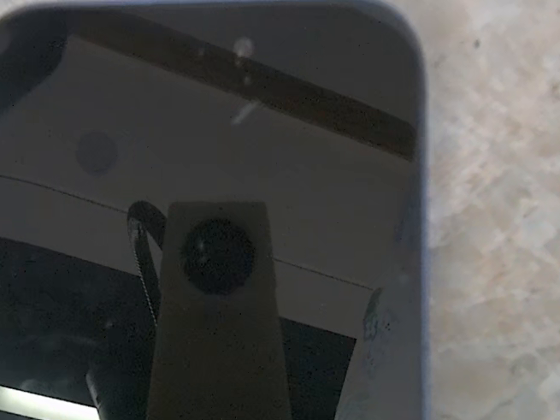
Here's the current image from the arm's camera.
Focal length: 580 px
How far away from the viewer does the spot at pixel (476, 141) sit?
approx. 10 centimetres
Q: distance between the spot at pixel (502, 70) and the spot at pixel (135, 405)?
approx. 8 centimetres
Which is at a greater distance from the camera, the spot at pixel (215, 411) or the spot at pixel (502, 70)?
the spot at pixel (502, 70)
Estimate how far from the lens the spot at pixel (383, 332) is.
approx. 9 centimetres
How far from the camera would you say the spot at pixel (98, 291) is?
approx. 9 centimetres
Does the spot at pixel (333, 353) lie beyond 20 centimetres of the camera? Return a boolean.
false
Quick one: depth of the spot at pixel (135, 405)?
approx. 8 centimetres
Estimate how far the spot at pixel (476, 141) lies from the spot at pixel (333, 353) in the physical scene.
approx. 4 centimetres
